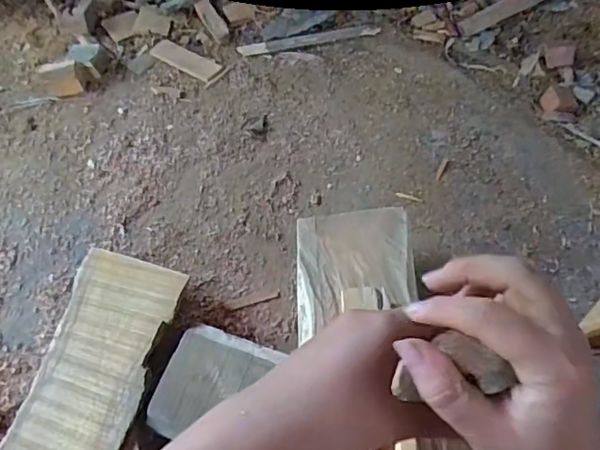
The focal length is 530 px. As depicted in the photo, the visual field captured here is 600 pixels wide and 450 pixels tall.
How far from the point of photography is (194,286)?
693mm

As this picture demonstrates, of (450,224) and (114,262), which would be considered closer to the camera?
(114,262)

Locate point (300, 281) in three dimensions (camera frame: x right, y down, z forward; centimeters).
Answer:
(0.1, 6.2, 58.0)

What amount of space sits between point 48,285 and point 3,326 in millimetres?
73

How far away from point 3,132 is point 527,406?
91.6 centimetres

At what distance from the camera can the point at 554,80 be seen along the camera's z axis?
88.4 cm

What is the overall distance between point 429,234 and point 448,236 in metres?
0.027

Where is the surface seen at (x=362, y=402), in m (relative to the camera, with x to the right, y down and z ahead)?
(0.030, 0.085, 0.254)

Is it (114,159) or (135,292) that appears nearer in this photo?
(135,292)

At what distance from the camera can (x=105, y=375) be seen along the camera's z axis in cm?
59.1

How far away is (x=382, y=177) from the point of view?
785mm

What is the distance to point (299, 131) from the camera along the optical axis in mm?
843

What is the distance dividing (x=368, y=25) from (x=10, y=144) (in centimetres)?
65.6

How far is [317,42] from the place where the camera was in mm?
964

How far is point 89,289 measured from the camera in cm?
66.0

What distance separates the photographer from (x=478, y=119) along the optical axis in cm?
83.3

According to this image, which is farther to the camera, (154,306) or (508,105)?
(508,105)

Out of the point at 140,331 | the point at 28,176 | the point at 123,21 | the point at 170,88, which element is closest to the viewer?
the point at 140,331

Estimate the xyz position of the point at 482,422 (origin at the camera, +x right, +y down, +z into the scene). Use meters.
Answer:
(0.080, 0.086, 0.230)

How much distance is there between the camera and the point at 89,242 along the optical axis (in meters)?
0.747

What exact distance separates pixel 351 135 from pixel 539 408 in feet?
2.130

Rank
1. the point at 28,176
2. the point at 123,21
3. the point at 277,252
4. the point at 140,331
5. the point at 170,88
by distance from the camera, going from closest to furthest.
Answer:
the point at 140,331, the point at 277,252, the point at 28,176, the point at 170,88, the point at 123,21

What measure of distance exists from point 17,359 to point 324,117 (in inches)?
21.96
